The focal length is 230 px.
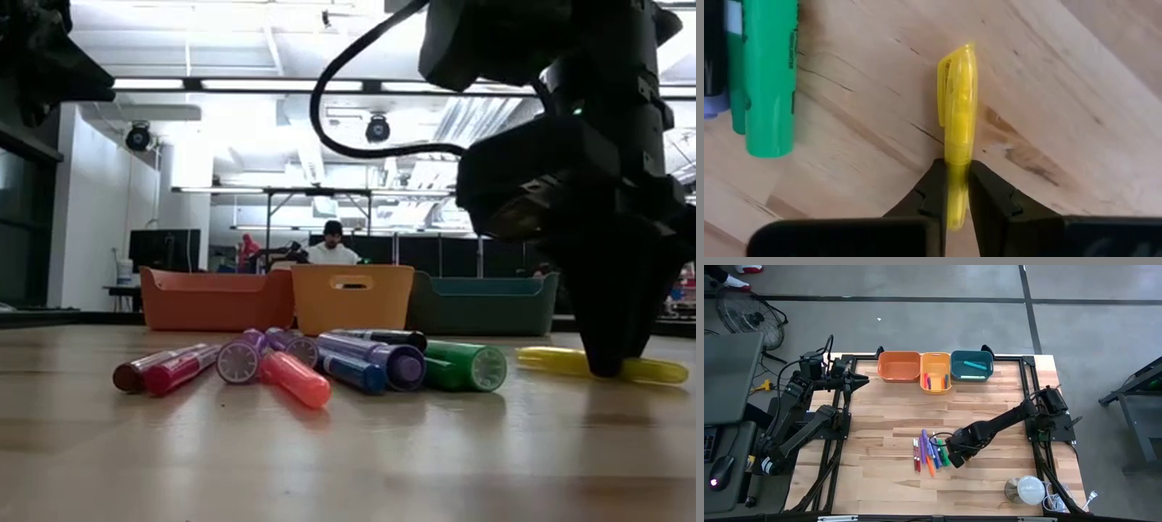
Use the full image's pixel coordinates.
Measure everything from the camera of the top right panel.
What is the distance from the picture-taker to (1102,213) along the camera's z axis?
0.099 meters

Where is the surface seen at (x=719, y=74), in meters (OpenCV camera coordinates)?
(-0.076, -0.019, 0.081)

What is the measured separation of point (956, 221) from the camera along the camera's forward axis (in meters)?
0.097

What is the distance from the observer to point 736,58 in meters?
0.080

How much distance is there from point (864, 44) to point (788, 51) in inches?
1.08

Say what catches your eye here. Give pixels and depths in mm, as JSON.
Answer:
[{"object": "yellow marker", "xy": [959, 107], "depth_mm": 84}]

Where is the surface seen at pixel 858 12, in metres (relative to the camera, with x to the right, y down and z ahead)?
(-0.025, -0.038, 0.075)

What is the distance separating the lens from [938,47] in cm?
7.8

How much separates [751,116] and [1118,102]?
13.3 cm

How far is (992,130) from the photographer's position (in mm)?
88

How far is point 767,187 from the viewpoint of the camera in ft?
0.330

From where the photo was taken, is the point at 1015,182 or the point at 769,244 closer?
the point at 769,244

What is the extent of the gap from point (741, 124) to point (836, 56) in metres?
0.048

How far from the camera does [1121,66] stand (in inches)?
3.05

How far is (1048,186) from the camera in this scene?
95 mm

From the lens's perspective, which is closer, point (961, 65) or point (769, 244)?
point (769, 244)

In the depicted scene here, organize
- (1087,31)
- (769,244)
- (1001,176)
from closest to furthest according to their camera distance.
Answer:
(769,244) < (1087,31) < (1001,176)

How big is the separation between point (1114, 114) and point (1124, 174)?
0.027 meters
